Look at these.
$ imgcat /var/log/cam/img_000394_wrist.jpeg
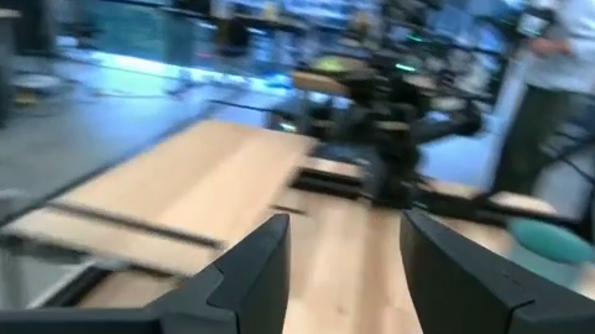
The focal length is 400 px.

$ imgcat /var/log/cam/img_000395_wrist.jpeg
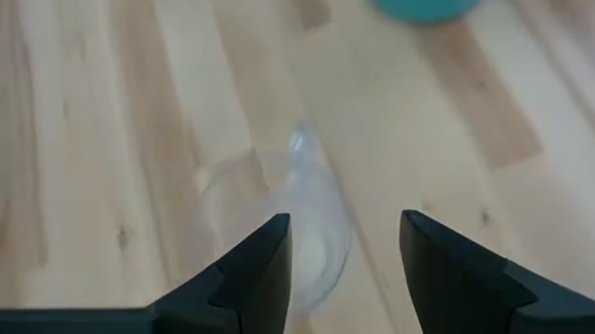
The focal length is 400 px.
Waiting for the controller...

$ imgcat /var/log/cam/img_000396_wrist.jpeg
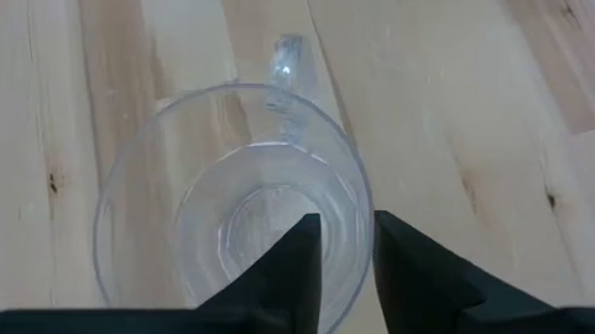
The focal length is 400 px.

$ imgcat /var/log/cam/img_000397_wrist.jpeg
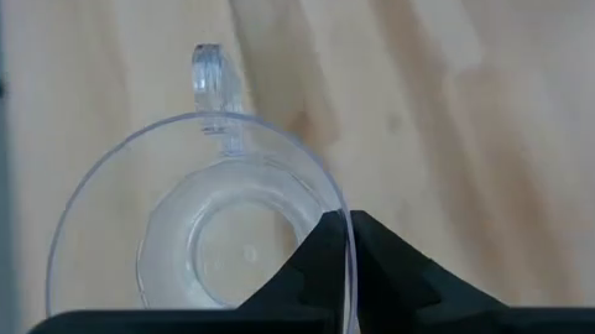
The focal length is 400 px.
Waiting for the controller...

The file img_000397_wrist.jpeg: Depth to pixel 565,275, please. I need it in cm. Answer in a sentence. From where the picture was taken, pixel 565,275 is about 34 cm away.
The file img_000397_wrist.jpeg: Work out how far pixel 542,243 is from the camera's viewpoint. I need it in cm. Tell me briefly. Along the camera's viewing axis, pixel 542,243 is 34 cm out.
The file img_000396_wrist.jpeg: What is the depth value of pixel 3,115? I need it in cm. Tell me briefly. Pixel 3,115 lies at roughly 21 cm from the camera.
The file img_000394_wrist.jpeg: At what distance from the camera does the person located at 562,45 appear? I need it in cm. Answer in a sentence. The distance between the lens and the person located at 562,45 is 180 cm.
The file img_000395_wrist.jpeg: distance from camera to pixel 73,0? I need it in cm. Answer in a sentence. The distance from the camera to pixel 73,0 comes out to 35 cm.
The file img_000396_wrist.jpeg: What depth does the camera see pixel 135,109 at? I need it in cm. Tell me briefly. Pixel 135,109 has a depth from the camera of 20 cm.
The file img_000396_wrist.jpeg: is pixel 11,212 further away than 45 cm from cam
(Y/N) N
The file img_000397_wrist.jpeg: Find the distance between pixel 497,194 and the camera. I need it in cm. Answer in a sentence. Seen from the camera, pixel 497,194 lies at a depth of 36 cm.
